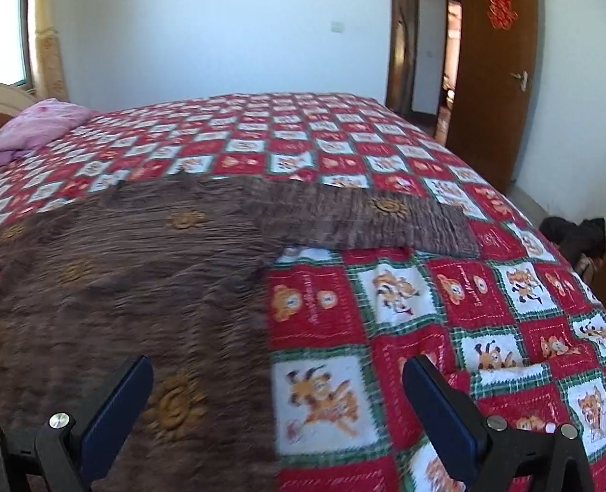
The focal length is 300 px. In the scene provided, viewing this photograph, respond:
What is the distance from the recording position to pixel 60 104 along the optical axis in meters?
1.074

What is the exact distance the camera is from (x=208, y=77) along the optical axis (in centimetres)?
196.9

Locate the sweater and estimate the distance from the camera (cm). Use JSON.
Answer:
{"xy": [126, 285], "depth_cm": 26.5}

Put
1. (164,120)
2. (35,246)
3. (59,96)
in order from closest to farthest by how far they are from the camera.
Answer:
(35,246)
(164,120)
(59,96)

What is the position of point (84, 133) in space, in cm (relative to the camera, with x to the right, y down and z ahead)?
(-88.8, -49.5, 94.6)

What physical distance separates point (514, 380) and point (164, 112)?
4.282 ft

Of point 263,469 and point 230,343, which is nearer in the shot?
point 263,469

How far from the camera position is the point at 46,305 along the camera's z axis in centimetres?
23.7

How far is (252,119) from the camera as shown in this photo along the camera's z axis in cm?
84.4

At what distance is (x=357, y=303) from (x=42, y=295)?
351 mm

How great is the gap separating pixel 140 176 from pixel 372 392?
54.3 cm

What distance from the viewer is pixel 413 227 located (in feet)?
1.216

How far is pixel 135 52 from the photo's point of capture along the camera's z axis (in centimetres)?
171.1

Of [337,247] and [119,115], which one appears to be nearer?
[337,247]

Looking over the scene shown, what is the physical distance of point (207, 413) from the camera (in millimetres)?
180

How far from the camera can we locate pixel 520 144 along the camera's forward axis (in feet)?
5.824

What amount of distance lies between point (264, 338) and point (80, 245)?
0.294 m

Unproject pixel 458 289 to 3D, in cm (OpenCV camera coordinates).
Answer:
(16.4, 4.3, 28.6)
